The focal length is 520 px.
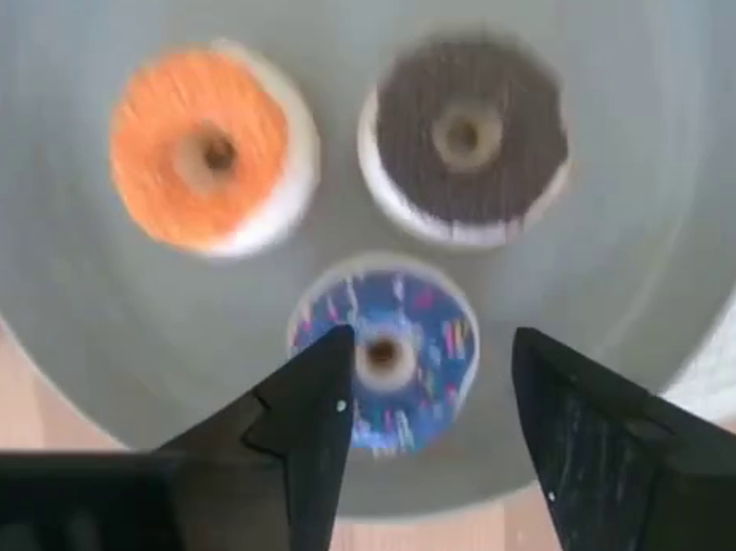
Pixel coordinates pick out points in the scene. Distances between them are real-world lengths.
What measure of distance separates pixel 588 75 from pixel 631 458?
0.104m

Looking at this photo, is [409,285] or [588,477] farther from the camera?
[409,285]

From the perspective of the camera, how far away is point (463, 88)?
114 mm

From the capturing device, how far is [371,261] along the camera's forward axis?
139 millimetres

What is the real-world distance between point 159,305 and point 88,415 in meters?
0.032

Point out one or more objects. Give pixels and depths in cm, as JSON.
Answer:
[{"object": "grey plate", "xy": [676, 243], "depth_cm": 13.0}]

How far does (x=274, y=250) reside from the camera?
0.460 feet

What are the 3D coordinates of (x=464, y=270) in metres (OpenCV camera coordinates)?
(0.026, -0.001, 0.138)

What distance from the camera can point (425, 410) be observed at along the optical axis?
12.7 centimetres

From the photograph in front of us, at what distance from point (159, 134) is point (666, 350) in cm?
13.2

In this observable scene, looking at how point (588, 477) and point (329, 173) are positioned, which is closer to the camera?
point (588, 477)

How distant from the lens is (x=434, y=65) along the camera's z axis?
0.371 ft

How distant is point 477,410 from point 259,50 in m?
0.113

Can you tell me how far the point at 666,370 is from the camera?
0.124m

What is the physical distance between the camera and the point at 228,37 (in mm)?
134

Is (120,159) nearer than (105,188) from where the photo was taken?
Yes

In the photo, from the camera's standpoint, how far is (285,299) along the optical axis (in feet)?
0.467

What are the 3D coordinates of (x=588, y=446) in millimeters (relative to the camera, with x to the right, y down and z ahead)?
(31, 24, 71)
